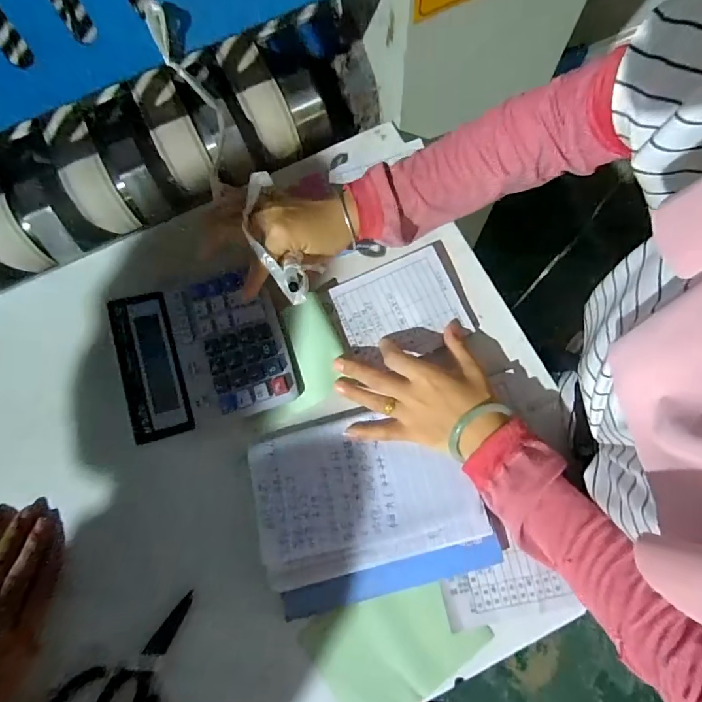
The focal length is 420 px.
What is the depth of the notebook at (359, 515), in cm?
39.9
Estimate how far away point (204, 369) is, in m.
0.42
